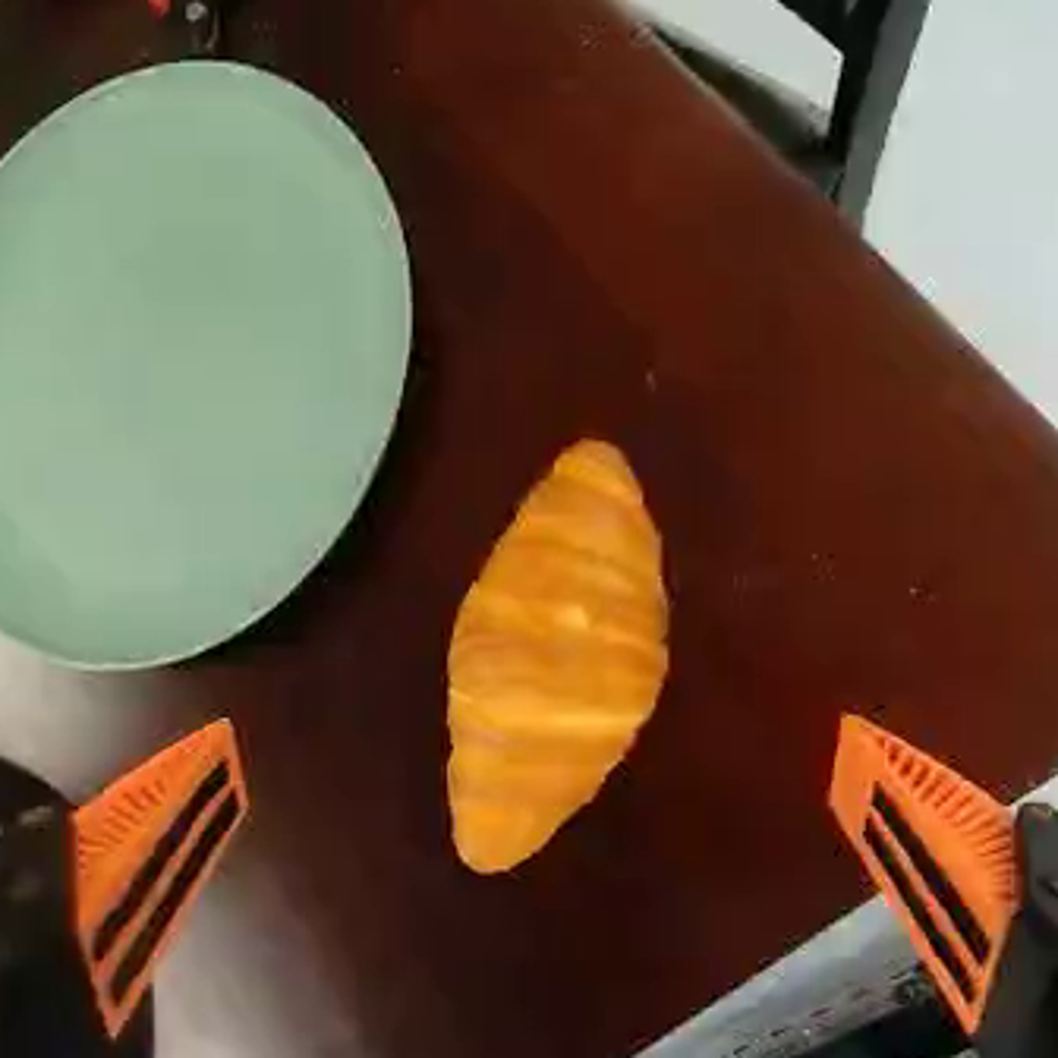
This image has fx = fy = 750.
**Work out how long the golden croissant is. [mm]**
about 121 mm

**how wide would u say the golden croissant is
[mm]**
about 69 mm

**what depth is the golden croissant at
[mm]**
about 222 mm

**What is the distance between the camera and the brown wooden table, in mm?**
about 242 mm

